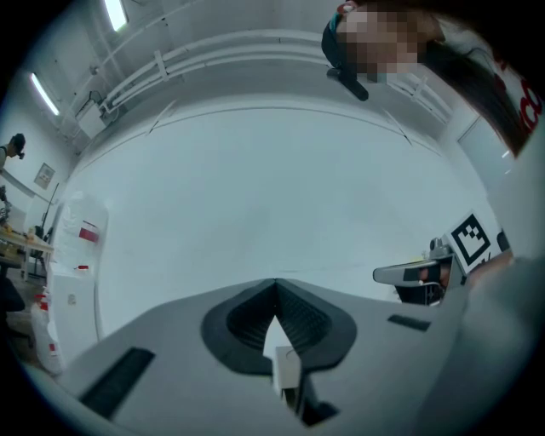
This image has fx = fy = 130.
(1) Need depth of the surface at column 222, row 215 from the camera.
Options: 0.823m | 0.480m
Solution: 0.480m
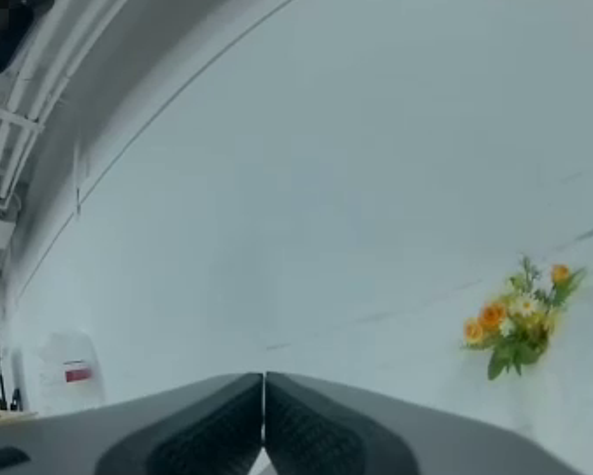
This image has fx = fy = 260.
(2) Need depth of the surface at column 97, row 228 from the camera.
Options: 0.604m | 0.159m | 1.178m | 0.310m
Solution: 1.178m
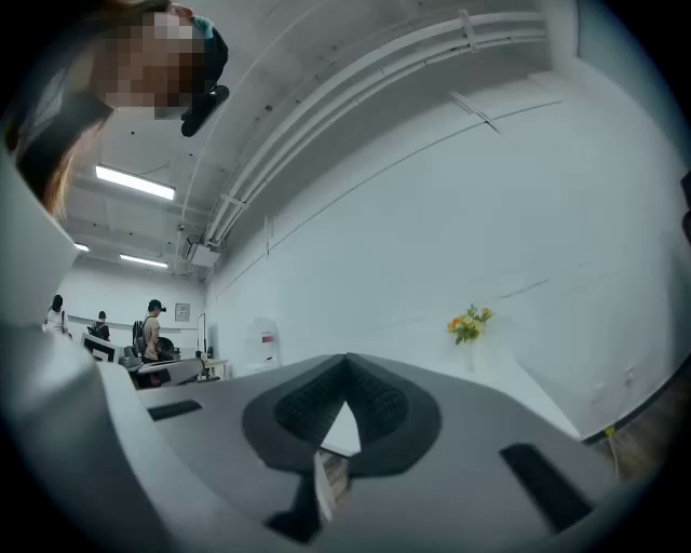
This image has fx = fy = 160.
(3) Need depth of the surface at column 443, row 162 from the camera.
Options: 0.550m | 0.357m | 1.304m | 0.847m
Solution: 0.847m
